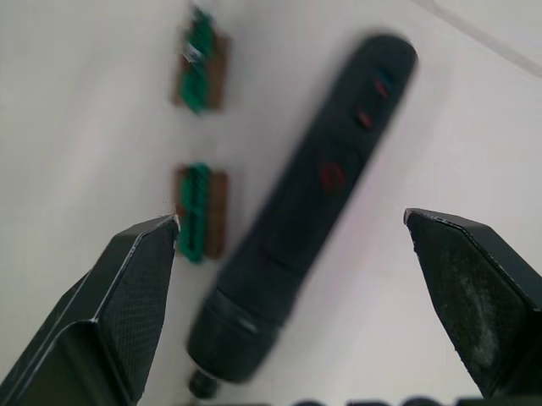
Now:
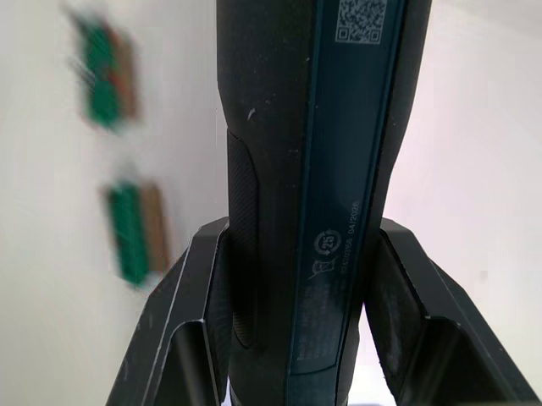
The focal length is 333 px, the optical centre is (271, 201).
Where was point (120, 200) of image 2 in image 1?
[190, 178]
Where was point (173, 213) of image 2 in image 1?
[237, 200]
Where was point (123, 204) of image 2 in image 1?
[192, 183]
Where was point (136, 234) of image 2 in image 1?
[199, 213]
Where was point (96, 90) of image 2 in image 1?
[188, 75]
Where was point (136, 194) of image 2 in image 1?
[206, 176]
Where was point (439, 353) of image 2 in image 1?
on the gripper
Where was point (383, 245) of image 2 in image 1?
on the gripper
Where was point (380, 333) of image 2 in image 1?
on the gripper
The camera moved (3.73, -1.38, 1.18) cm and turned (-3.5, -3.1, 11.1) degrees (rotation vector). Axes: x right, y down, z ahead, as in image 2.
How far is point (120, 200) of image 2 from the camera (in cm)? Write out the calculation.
In image 1: (190, 178)
Lens distortion: small
Without the rotation = (190, 178) rotated by (3.5, 3.1, -11.1) degrees = (204, 172)
Shift in x = 204 - 120 = 84 px
Pixels from centre = 204 - 271 = -67 px
Depth = (focal length * move right - pixels from centre * move ahead) / shift = (333 * 3.73 - (-67) * 1.18) / 84 = (1242.09 - (-79.06)) / 84 = 1321.15 / 84 = 15.7 cm
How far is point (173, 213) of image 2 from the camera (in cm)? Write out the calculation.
In image 1: (237, 200)
Lens distortion: small
Without the rotation = (237, 200) rotated by (3.5, 3.1, -11.1) degrees = (253, 185)
Shift in x = 253 - 173 = 80 px
Pixels from centre = 253 - 271 = -18 px
Depth = (focal length * move right - pixels from centre * move ahead) / shift = (333 * 3.73 - (-18) * 1.18) / 80 = (1242.09 - (-21.24)) / 80 = 1263.33 / 80 = 15.8 cm
